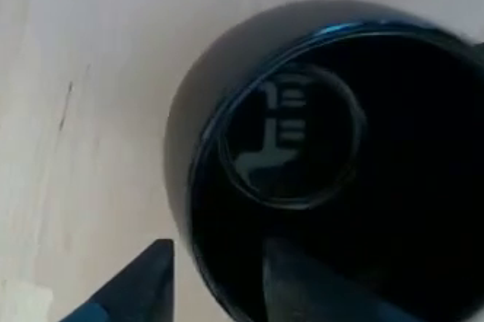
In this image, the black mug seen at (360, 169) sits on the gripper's right.
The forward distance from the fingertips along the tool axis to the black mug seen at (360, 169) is 6.5 cm.
